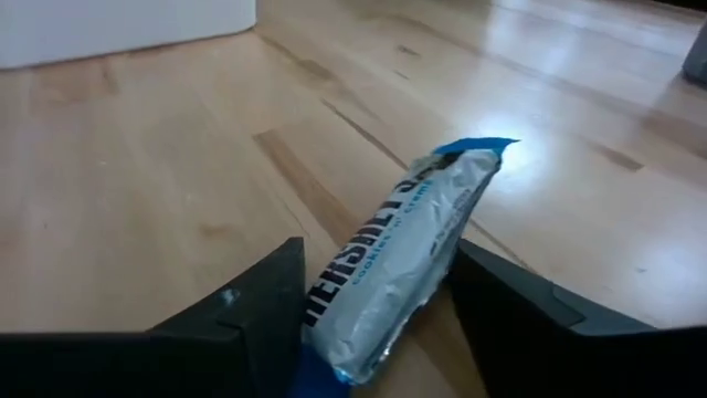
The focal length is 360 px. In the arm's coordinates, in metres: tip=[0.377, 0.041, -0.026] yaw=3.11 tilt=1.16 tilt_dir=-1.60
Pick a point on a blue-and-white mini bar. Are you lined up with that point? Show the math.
Blue-and-white mini bar: at (411, 260)
Spot straight below the gripper: (386, 258)
Offset right in the image ≈ 0.003 m
Offset up in the image ≈ -0.015 m
Image right, in the arm's axes = (cos(yaw), sin(yaw)) = (cos(3.11), sin(3.11)) = (-1.000, 0.032)
Image up, in the arm's axes = (-sin(yaw), cos(yaw)) = (-0.032, -1.000)
Move = offset right × image right + offset up × image up = 0.003 × (-1.000, 0.032) + (-0.015) × (-0.032, -1.000) = (-0.003, 0.015) m
New position = tip + move = (0.377, 0.041) + (-0.003, 0.015) = (0.374, 0.056) m
Distance to move = √((-0.003)² + 0.015²) = 0.015 m
Lined up (within 0.02 m)? 0.015 < 0.02, so yes
